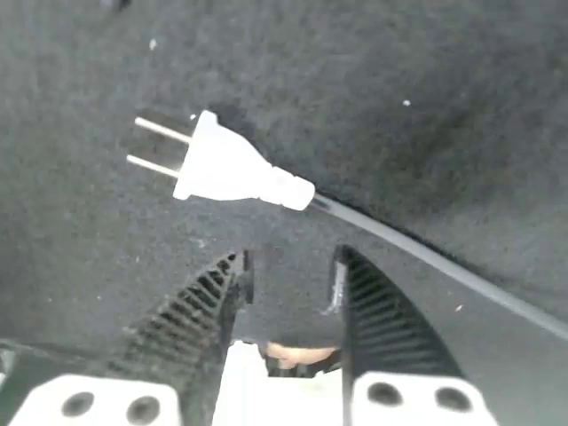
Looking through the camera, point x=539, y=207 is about 125 mm away.
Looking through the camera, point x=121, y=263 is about 150 mm away.
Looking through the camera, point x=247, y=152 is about 113 mm away.
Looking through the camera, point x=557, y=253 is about 137 mm away.
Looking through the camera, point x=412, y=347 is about 88 mm away.
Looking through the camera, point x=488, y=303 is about 156 mm away.
